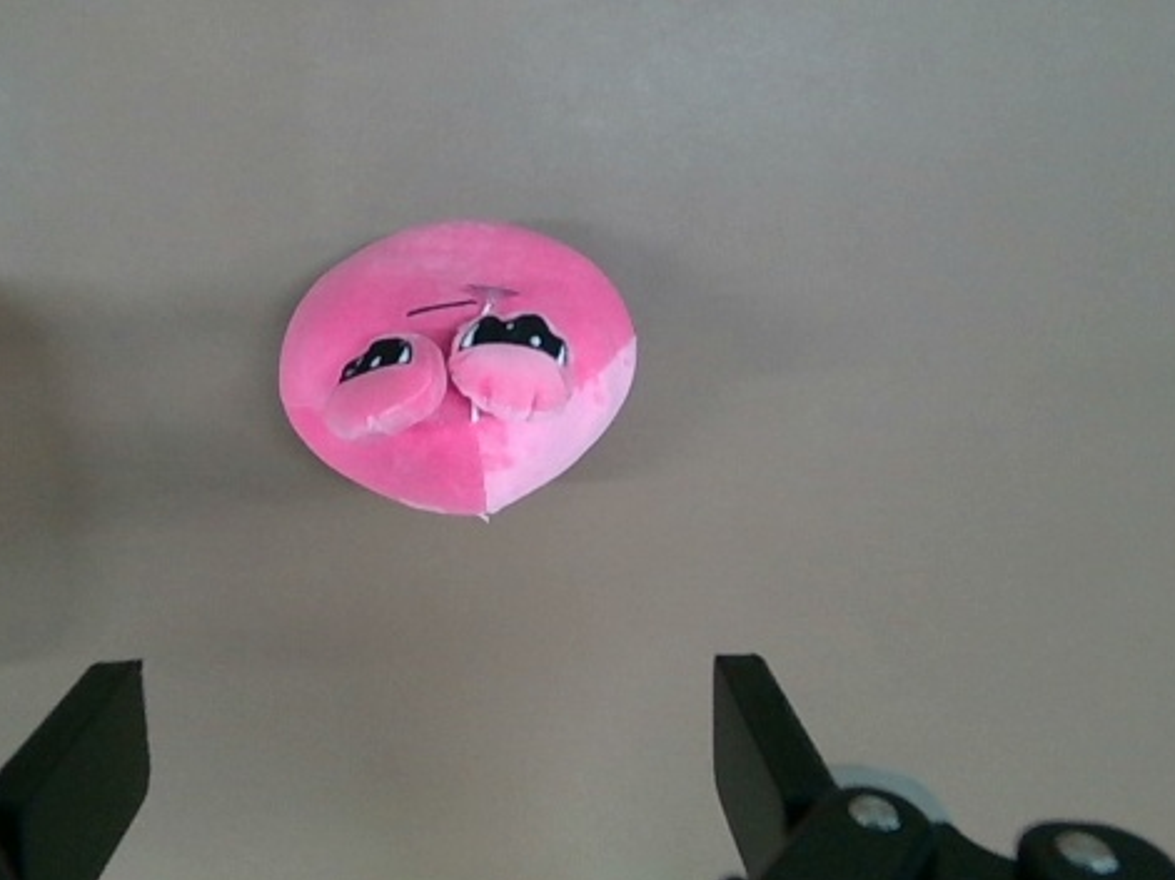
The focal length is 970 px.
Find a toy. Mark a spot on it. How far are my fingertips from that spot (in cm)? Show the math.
Where the fingertips would meet: at (431, 671), depth ~ 16.4 cm
Toy: at (457, 360), depth ~ 42.1 cm
Forward = object depth - fingertip depth = 42.1 - 16.4 = 25.7 cm
Right of the fingertips ~ -0.5 cm
Down from the fingertips ~ -4.2 cm
Total distance = sqrt(forward**2 + right**2 + down**2) = sqrt(25.7**2 + (-0.5)**2 + (-4.2)**2) = 26.0 cm
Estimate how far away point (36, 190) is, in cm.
58.3
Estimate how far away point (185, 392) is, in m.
0.601
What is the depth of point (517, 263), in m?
0.492
